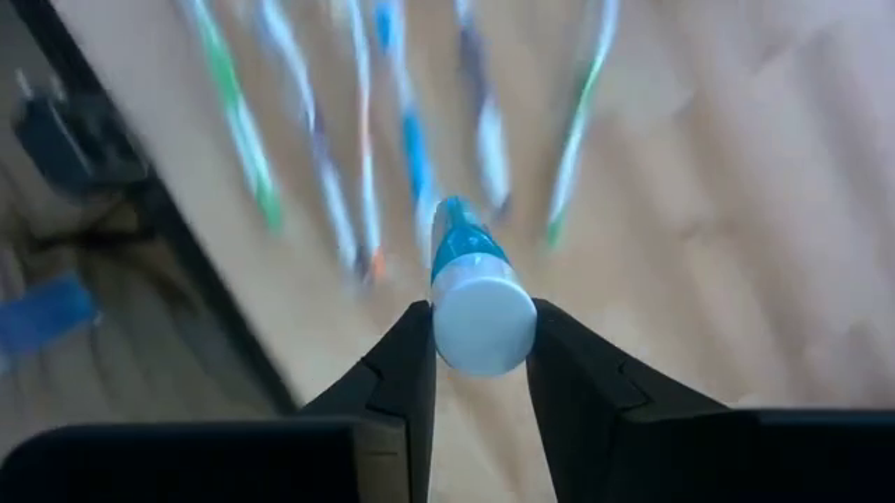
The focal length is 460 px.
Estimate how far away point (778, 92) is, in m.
0.288
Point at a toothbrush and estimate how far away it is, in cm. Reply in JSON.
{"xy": [567, 173], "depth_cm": 29.6}
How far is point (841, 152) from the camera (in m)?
0.300
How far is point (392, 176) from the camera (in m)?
0.294
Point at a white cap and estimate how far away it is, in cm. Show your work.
Position in the image: (485, 315)
Edge pixels: (434, 314), (536, 314)
Size in the image = 536 − 434 = 102 px
Physical size ≈ 2.1 cm
Distance = focal length × physical size / size in the image = 460 × 2.1 / 102 = 9.5 cm
